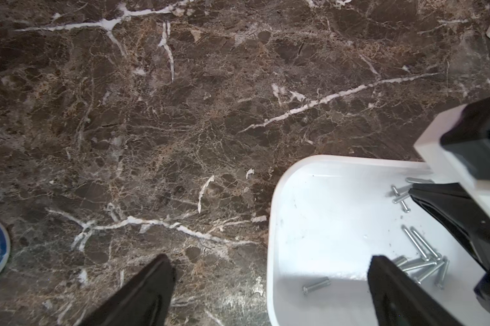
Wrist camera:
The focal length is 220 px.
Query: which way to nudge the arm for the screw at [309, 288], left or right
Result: right
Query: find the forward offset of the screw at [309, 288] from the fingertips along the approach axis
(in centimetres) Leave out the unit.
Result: 8.5
